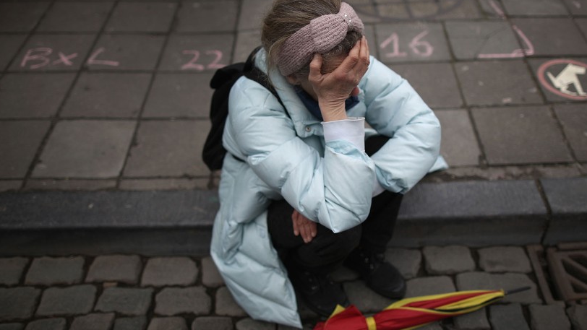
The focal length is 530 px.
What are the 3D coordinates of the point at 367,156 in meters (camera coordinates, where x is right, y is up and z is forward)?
(0.29, 0.03, 2.09)

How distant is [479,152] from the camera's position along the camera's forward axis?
305cm

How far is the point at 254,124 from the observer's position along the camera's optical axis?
2107mm

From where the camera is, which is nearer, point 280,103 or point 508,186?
point 280,103

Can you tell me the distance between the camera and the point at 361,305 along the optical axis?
8.50 feet

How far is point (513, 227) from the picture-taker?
2723 millimetres

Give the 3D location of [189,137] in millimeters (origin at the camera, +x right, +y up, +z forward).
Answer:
(-641, 168, 3340)

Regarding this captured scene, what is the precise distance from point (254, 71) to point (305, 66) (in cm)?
32

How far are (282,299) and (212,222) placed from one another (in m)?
0.59

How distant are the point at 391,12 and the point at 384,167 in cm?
252

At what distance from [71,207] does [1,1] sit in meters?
2.81

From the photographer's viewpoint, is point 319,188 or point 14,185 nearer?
point 319,188

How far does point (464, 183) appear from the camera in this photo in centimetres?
284

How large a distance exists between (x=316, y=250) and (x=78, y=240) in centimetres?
137

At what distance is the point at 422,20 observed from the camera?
4222 mm

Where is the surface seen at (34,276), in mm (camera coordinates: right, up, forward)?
(-1324, -577, 2807)

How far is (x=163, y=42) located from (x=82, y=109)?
914 millimetres

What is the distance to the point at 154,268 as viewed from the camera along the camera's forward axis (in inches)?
111

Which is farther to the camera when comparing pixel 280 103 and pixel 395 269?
pixel 395 269

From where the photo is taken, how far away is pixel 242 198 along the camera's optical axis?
7.57 feet

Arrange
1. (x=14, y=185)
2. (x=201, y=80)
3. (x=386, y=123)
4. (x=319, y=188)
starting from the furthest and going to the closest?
(x=201, y=80) → (x=14, y=185) → (x=386, y=123) → (x=319, y=188)

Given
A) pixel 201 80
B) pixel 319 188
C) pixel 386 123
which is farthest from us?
pixel 201 80

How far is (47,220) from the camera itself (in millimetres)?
2838
